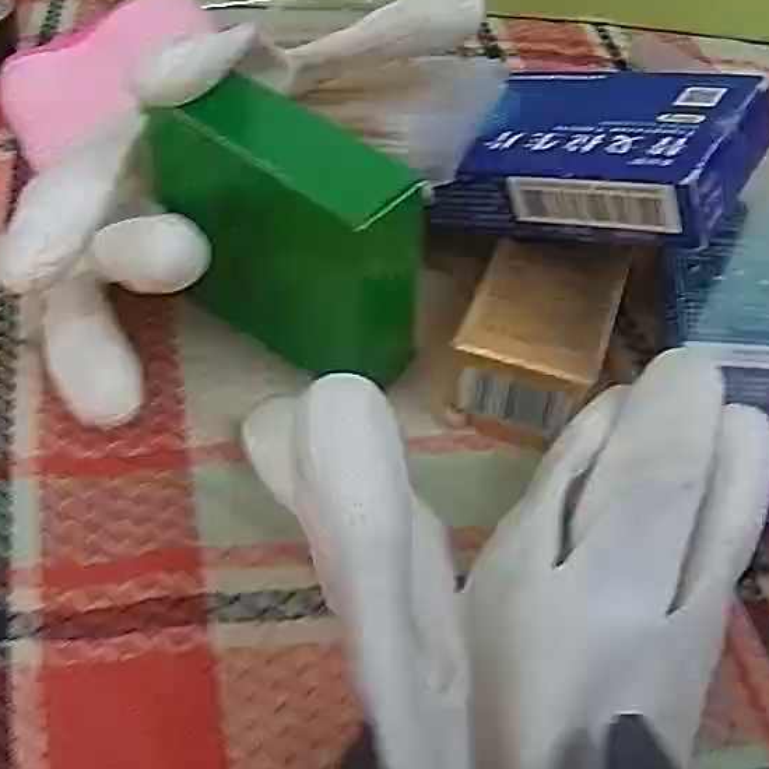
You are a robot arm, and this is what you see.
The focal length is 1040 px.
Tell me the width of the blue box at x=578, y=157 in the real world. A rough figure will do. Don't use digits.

Seven centimetres

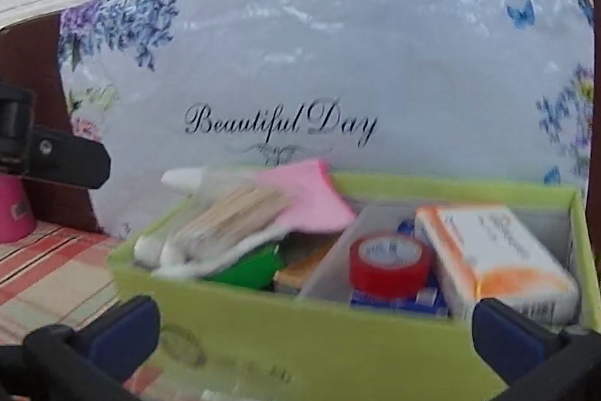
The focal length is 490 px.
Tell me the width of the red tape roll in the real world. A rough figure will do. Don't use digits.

Five centimetres

